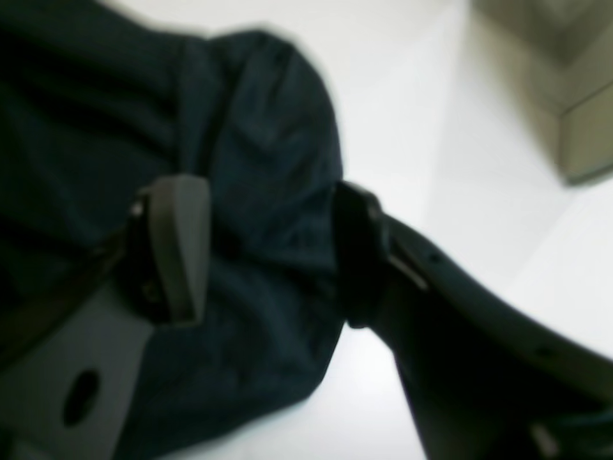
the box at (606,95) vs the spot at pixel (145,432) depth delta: 0.23 m
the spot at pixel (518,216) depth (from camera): 0.38 m
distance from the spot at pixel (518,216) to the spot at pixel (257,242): 0.29 m
